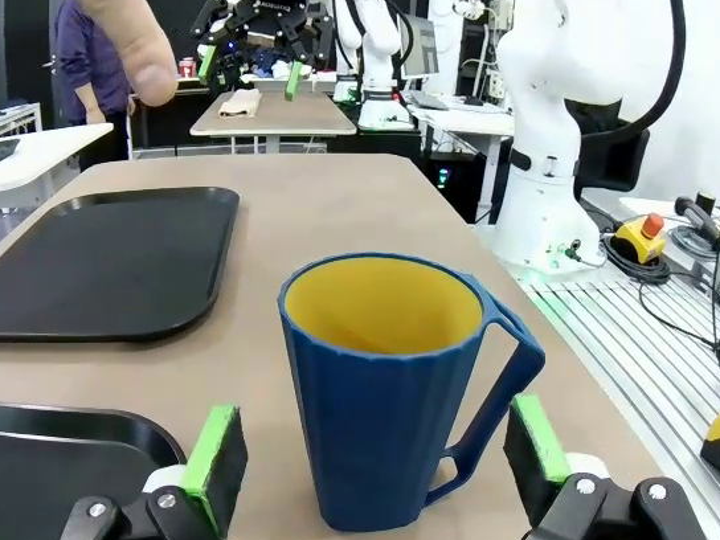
Q1. Point x=412, y=179 — depth? Reply in plain English.
A1. Looks like 74.4 centimetres.

Q2. Which is the far one, point x=27, y=204 or point x=127, y=107? Reply in plain English.
A2. Point x=127, y=107 is further away.

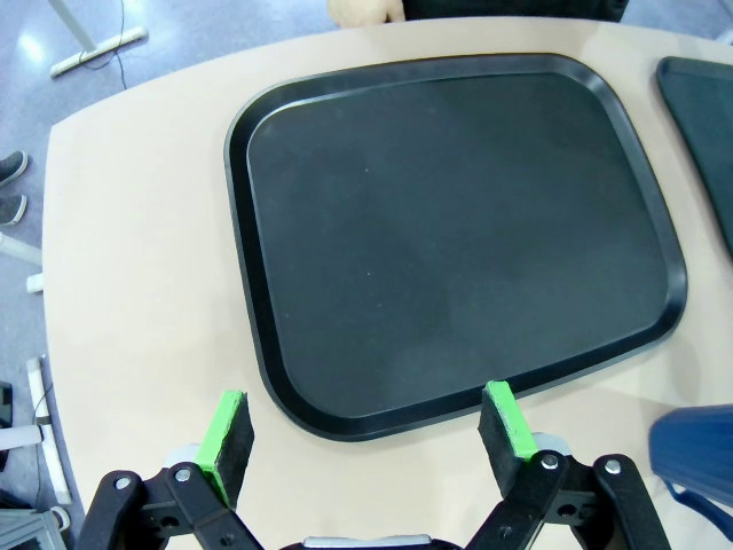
Q3. Point x=205, y=54 — depth? Reply in plain English.
A3. Looks like 132.6 centimetres.

Q4. Which is the far one, point x=493, y=72 or point x=474, y=490? Reply in plain English.
A4. Point x=493, y=72 is further away.

